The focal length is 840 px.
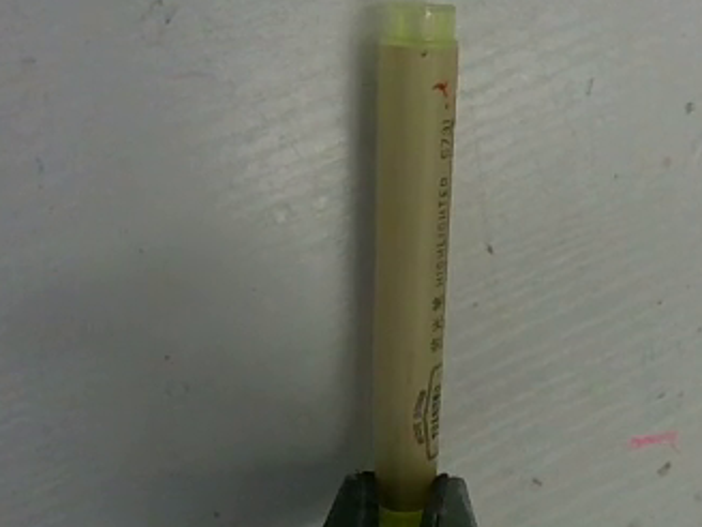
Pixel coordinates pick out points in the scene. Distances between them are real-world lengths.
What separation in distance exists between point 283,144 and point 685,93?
7.2cm

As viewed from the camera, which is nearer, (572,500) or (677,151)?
(677,151)

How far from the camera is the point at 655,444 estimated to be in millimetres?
173

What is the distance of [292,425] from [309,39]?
0.207 feet

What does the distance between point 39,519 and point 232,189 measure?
0.202 ft

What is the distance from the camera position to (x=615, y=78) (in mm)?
139

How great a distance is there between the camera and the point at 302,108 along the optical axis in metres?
0.127

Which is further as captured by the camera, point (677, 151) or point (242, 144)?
point (677, 151)

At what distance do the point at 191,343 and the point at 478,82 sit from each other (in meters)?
0.061

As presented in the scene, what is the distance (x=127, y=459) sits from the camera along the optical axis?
138 millimetres

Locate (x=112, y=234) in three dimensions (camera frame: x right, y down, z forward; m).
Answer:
(-0.033, -0.004, 0.125)

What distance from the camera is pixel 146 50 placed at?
4.66 inches

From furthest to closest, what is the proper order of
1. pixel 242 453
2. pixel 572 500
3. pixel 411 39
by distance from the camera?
pixel 572 500 > pixel 242 453 > pixel 411 39

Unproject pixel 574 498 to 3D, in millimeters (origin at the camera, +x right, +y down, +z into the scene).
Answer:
(48, 50, 171)

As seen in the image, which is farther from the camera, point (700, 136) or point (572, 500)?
point (572, 500)

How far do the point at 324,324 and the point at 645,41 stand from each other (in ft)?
0.235

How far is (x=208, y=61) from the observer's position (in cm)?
12.1

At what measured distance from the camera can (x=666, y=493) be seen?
0.180 meters

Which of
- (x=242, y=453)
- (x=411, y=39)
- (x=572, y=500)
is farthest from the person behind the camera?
(x=572, y=500)

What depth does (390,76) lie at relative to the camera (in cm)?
11.9

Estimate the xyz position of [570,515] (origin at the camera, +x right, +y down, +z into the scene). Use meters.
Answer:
(0.047, 0.054, 0.173)

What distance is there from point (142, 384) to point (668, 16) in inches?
4.13

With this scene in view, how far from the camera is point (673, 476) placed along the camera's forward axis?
178 millimetres
